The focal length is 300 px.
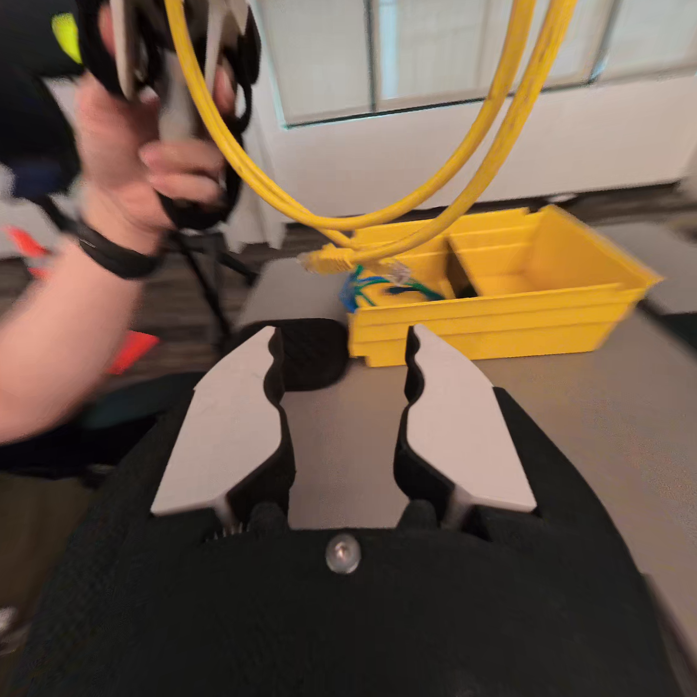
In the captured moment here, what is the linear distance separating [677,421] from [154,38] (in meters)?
0.488

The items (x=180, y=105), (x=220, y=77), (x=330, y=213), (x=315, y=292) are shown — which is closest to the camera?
(x=220, y=77)

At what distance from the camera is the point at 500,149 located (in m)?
0.097

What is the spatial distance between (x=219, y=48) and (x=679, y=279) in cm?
61.4

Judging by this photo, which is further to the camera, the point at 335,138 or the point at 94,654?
the point at 335,138

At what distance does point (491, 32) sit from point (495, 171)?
290.5 centimetres

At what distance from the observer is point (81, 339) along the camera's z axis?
27.6 centimetres

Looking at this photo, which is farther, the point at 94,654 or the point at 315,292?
the point at 315,292

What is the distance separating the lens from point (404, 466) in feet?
0.239

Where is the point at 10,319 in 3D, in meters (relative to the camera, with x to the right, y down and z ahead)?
(-0.304, -0.026, 0.268)

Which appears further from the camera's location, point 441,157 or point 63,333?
point 441,157

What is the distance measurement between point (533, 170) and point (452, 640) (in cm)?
317.1

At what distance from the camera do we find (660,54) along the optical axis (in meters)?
2.013

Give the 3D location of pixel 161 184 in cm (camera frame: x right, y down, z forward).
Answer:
(-12.1, -10.6, 19.2)

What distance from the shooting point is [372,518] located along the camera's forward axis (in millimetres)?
254

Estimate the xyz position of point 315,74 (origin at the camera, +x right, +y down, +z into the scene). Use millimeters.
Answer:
(-235, -1961, 2117)

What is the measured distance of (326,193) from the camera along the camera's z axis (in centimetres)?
257.2

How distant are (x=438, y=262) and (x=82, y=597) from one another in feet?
1.645

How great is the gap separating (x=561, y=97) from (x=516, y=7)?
3037 mm

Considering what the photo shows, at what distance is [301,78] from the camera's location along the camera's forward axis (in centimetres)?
213.1

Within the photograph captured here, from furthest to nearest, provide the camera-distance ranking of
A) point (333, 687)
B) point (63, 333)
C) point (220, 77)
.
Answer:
point (63, 333) > point (220, 77) > point (333, 687)

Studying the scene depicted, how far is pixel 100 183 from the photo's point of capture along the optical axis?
0.689ft

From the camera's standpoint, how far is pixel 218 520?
0.062 m
